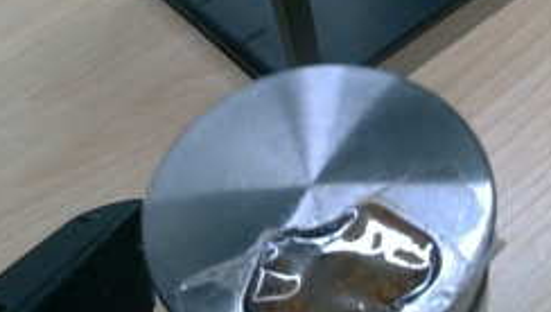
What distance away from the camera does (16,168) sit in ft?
0.752

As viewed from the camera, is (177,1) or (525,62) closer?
(525,62)

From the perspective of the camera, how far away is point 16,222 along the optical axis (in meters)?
0.208

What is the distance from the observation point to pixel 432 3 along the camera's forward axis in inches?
8.82

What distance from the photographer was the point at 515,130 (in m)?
0.182

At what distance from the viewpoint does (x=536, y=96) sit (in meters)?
0.189

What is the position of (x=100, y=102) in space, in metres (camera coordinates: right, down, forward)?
(-0.084, -0.025, 0.246)

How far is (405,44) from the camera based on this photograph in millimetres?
220

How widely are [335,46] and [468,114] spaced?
0.068m

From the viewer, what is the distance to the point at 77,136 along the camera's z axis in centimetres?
23.4

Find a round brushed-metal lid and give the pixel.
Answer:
(319, 215)

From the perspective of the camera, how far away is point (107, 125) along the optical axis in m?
0.234

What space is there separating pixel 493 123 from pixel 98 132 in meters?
0.172

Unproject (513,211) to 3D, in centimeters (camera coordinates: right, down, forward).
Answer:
(8.2, 1.9, 16.1)

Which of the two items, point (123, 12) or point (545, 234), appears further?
point (123, 12)

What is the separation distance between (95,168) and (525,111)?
179 millimetres

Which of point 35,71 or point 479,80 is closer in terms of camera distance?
point 479,80

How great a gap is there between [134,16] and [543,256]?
242 millimetres
